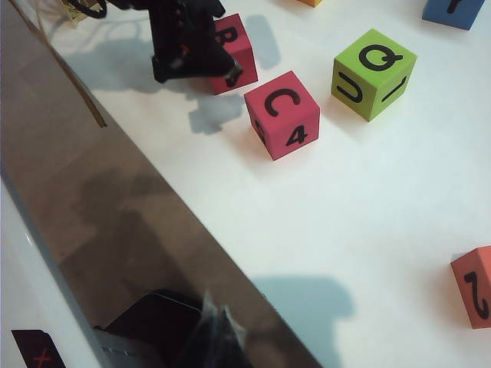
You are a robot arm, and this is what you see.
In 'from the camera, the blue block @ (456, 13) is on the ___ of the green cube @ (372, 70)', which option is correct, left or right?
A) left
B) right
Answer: B)
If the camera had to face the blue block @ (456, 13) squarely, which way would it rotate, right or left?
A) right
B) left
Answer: A)
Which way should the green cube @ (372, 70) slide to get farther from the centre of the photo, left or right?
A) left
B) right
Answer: B)
